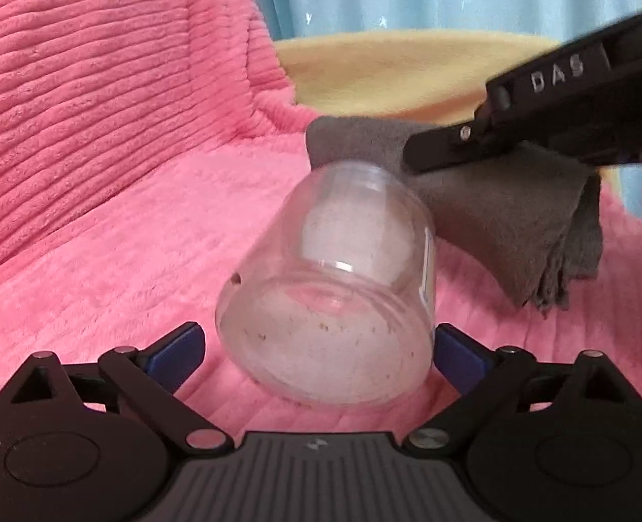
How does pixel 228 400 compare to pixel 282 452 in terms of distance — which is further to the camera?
pixel 228 400

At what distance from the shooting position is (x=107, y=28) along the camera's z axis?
0.31m

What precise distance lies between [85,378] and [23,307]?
0.21m

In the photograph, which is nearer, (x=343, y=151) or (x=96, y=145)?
(x=343, y=151)

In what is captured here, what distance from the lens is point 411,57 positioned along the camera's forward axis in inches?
17.94

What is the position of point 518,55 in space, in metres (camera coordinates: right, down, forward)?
(0.243, -0.252, 0.384)

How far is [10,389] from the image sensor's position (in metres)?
0.07

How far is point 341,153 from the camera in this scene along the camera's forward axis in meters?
0.22

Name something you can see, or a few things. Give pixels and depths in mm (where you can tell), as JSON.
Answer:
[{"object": "clear container", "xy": [326, 299]}, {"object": "pink blanket", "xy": [80, 238], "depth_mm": 308}]

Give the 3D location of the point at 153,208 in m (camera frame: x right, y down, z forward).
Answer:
(-0.161, -0.051, 0.348)

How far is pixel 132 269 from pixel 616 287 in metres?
0.34

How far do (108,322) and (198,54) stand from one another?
15.40 inches

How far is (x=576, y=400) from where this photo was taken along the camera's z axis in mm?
66

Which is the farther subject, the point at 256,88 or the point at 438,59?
the point at 256,88

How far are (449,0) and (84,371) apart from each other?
63.3 centimetres

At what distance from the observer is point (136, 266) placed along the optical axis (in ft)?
0.87

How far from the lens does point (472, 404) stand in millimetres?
75

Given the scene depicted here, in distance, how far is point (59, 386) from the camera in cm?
7.3
